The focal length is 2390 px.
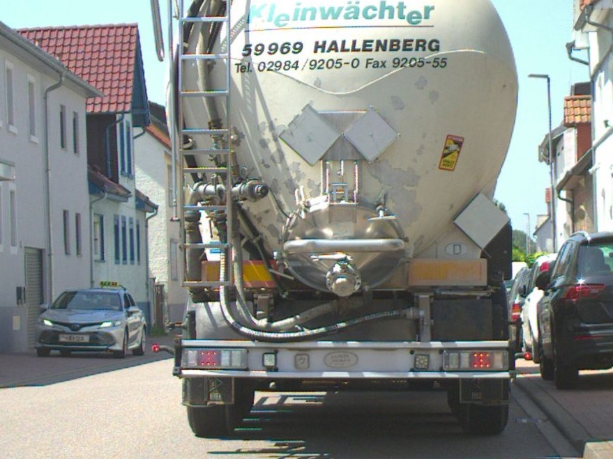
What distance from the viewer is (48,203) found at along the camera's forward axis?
55031 millimetres

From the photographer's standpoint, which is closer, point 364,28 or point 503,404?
point 364,28

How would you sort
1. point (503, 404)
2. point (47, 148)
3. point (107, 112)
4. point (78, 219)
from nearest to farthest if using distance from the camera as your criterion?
point (503, 404) → point (47, 148) → point (78, 219) → point (107, 112)

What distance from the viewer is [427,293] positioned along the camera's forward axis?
16.6 m

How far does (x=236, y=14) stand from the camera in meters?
16.3

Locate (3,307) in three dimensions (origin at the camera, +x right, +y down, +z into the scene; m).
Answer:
(-6.16, 1.57, 48.56)

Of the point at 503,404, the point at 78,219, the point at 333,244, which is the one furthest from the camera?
the point at 78,219

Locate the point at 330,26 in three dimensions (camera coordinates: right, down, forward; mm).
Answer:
(166, -1352, 16072)

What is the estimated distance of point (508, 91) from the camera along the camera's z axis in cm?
1632

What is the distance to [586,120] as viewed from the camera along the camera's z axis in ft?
259

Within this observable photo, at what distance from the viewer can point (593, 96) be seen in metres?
73.9

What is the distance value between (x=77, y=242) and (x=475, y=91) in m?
43.7

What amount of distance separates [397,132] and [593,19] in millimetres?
47147

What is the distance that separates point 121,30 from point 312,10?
5900 centimetres

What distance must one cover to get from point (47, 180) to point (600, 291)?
1271 inches

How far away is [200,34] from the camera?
16289 millimetres

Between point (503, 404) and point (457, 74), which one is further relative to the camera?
point (503, 404)

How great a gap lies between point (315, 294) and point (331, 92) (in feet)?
4.87

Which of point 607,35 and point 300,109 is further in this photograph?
point 607,35

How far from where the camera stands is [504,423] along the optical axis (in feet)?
59.9

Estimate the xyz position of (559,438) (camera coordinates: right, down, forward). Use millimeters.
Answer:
(1973, 1617, 18613)

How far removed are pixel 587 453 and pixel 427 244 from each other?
2064 mm

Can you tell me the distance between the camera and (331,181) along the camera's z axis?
16055mm
